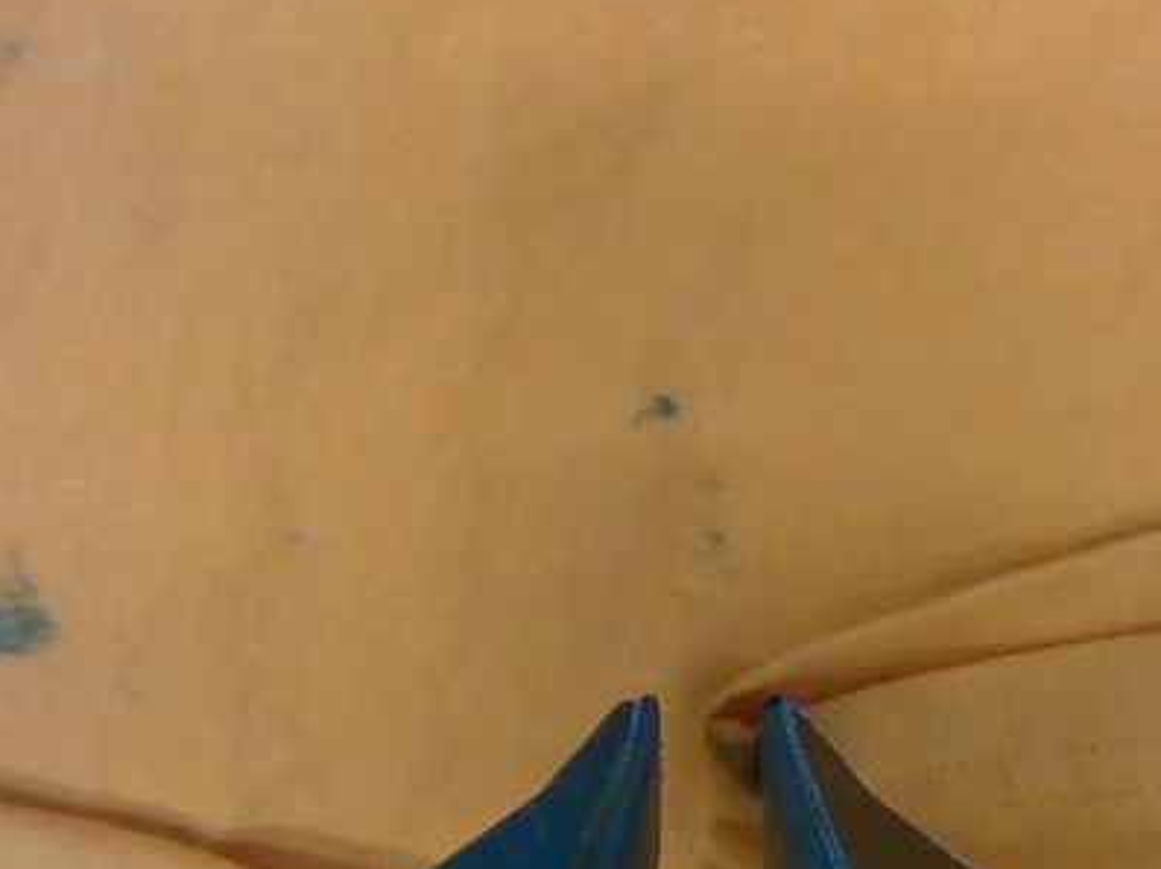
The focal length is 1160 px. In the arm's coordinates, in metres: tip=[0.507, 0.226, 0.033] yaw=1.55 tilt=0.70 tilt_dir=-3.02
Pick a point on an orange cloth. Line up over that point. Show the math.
Orange cloth: pixel (1033, 323)
Spot straight below the gripper: (718, 700)
Gap right in the image ≈ 0.041 m
Gap up in the image ≈ 0.052 m
Image right, in the arm's axes = (cos(yaw), sin(yaw)) = (cos(1.55), sin(1.55)) = (0.021, 1.000)
Image up, in the arm's axes = (-sin(yaw), cos(yaw)) = (-1.000, 0.021)
Move = gap right × image right + gap up × image up = 0.041 × (0.021, 1.000) + 0.052 × (-1.000, 0.021) = (-0.051, 0.042) m
Target = tip + move = (0.507, 0.226) + (-0.051, 0.042) = (0.456, 0.268) m
Distance to move = √((-0.051)² + 0.042²) = 0.066 m
Lined up to begin with (within 0.02 m)? 0.066 ≥ 0.02, so no
